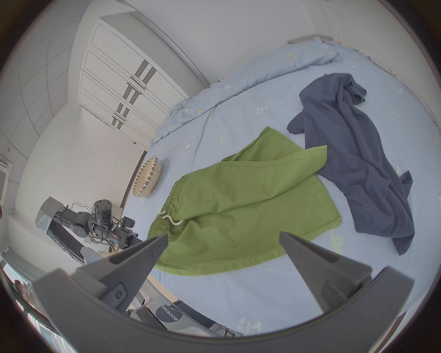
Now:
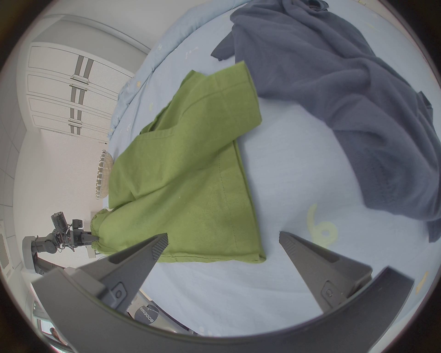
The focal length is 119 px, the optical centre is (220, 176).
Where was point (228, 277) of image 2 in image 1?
[286, 267]
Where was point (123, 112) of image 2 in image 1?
[175, 128]
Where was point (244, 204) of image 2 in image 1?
[303, 225]
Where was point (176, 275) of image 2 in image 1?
[237, 272]
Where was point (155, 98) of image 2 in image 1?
[227, 135]
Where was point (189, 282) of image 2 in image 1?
[250, 276]
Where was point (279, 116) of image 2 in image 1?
[324, 186]
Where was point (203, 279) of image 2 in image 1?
[266, 271]
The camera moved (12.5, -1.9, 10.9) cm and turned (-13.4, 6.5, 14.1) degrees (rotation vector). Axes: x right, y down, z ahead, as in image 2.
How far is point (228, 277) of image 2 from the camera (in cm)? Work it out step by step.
Same point in image 1: (286, 267)
Lens distortion: too large to triangulate
Estimated depth ~ 10.8 cm
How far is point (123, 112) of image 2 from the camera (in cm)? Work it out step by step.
Same point in image 1: (175, 128)
Lens distortion: too large to triangulate
Estimated depth ~ 63.0 cm
